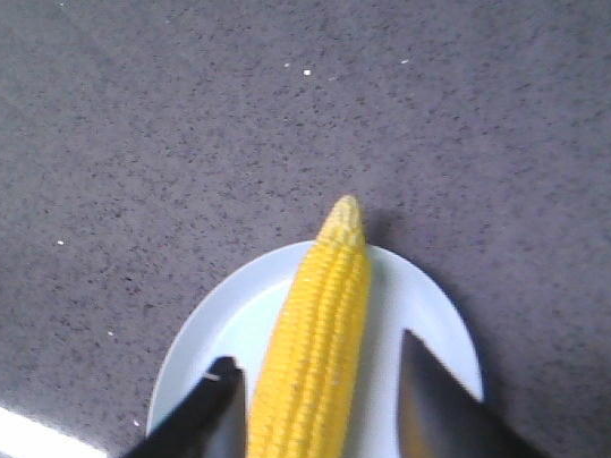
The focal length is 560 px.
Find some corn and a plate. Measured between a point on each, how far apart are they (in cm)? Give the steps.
Corn: pixel (305, 389), depth: about 25.5 cm
Plate: pixel (231, 324), depth: about 33.8 cm
Difference across the image: about 4.9 cm
Depth difference = 33.8 - 25.5 = 8.3 cm
Total distance = sqrt(difference across the image^2 + depth difference^2) = sqrt(4.9^2 + 8.3^2) = 9.6 cm
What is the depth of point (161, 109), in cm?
46.8
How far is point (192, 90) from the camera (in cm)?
46.2
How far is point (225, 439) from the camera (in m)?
0.09
